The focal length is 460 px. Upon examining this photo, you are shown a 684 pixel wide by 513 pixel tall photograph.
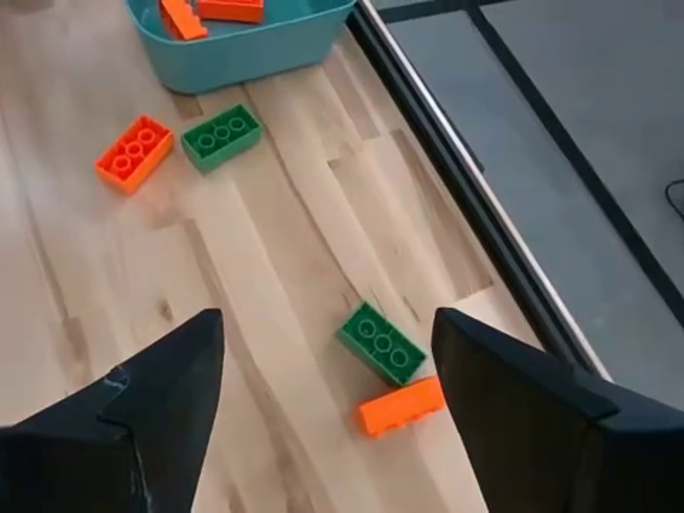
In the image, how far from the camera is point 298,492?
324 mm

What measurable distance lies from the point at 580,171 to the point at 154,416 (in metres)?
1.797

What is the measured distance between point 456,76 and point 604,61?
644 millimetres

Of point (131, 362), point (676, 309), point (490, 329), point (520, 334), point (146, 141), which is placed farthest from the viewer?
point (676, 309)

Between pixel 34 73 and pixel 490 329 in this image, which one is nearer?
pixel 490 329

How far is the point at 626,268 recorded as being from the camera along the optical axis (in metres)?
1.521

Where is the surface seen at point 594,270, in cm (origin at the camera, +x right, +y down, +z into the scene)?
(76.8, 4.1, 149.3)

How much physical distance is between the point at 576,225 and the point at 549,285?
1259mm

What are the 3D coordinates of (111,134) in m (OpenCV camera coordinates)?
(-0.204, -0.108, 0.390)

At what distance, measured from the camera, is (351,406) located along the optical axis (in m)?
0.354

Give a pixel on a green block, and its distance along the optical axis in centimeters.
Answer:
(381, 342), 36.1 centimeters

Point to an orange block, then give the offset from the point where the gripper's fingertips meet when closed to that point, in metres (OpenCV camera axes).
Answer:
(401, 406), offset (0.041, 0.088, 0.221)

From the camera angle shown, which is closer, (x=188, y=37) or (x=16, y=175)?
(x=16, y=175)

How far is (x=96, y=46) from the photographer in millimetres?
420

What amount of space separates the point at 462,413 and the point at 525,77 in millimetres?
1896

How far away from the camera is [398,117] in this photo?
1.531 ft

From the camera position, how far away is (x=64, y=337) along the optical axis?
323 mm

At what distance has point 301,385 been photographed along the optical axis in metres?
0.351

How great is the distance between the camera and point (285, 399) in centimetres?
34.4
